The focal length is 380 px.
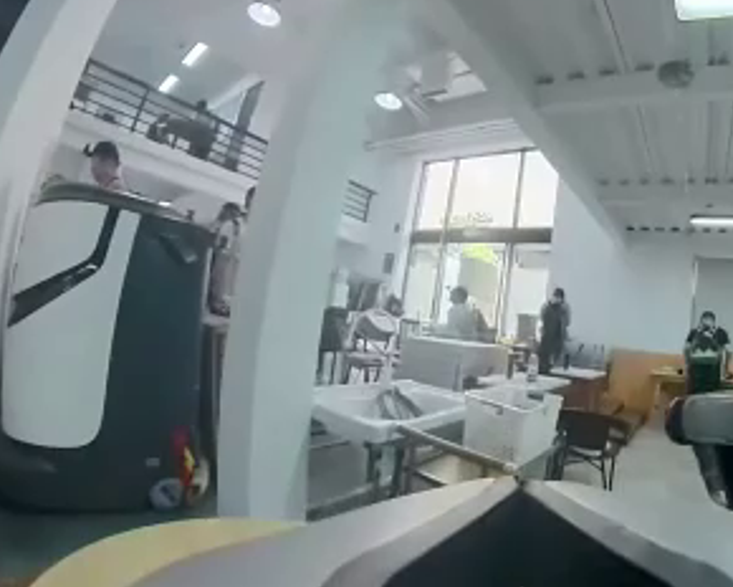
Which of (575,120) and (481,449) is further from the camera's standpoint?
(575,120)

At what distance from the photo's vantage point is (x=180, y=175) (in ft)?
20.268

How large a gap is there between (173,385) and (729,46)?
310.7cm

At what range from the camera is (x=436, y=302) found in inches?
223.88

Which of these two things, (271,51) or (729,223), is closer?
(729,223)

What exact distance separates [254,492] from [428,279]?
4.946 metres

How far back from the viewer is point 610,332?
430.6 cm

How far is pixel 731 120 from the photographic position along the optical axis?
1786 millimetres

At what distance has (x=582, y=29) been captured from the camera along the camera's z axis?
5.464ft

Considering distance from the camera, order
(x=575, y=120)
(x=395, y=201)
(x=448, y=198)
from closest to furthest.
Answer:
(x=575, y=120) < (x=448, y=198) < (x=395, y=201)

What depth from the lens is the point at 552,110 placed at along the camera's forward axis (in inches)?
88.96

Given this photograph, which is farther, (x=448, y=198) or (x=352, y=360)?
(x=448, y=198)

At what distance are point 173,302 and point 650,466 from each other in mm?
3600

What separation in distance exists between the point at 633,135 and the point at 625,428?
7.813ft

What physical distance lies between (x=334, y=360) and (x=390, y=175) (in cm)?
413.1

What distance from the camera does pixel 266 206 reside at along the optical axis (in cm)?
123.7

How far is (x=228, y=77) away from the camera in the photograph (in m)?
7.420

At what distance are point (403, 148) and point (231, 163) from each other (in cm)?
306.3

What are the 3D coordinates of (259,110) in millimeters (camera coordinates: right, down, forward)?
(-2220, -3437, 7392)

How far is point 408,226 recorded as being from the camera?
628.3 cm

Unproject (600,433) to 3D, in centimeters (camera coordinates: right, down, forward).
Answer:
(132.8, 87.6, 191.3)

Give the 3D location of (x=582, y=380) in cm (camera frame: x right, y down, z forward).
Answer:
(191.4, 83.7, 307.0)

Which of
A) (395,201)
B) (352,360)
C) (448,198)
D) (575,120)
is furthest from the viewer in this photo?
(395,201)
